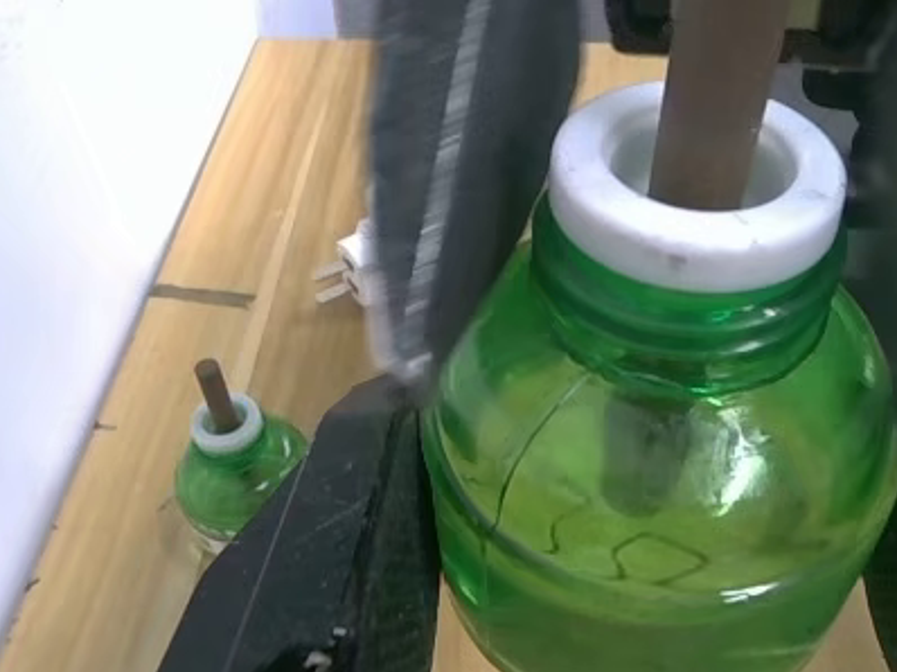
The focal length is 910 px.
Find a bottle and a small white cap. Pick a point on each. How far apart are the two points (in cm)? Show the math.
Bottle: at (661, 445), depth: about 6.5 cm
Small white cap: at (665, 246), depth: about 5.9 cm
Difference across the image: about 1.4 cm
Depth difference = 6.5 - 5.9 = 0.6 cm
Total distance = sqrt(difference across the image^2 + depth difference^2) = sqrt(1.4^2 + 0.6^2) = 1.5 cm
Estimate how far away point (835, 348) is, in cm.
6.9
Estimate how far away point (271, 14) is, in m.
0.587
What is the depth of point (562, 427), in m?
0.067
